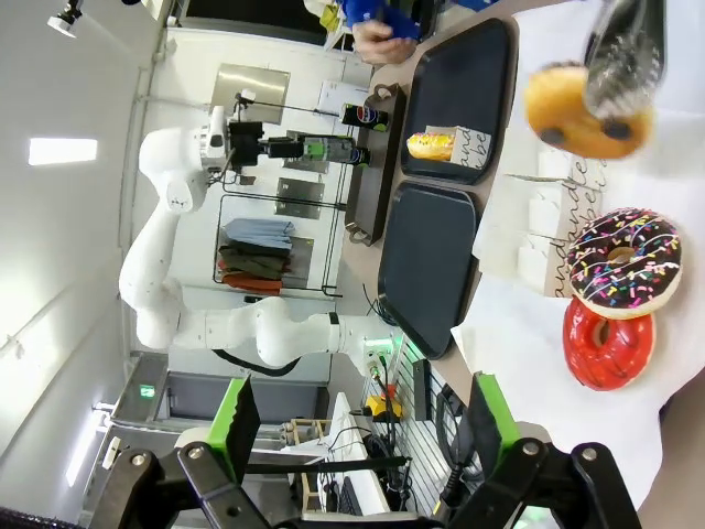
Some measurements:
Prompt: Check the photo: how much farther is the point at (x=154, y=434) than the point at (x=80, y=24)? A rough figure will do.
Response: 90 centimetres.

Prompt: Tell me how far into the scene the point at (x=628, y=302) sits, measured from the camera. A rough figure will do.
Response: 23 centimetres.

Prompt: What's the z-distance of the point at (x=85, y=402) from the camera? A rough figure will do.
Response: 285 centimetres.

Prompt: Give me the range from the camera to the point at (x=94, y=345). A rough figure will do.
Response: 308 centimetres.

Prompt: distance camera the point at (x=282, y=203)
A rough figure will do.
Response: 402 centimetres.

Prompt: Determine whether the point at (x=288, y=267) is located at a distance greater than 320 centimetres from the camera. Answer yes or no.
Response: Yes.

